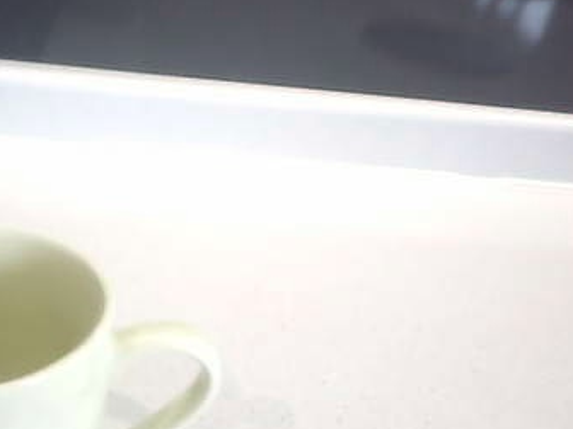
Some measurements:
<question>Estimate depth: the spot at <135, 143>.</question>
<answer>21.7 inches</answer>
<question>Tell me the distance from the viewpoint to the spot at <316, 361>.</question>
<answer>15.3 inches</answer>
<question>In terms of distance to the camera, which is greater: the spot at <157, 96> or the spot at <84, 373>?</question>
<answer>the spot at <157, 96></answer>
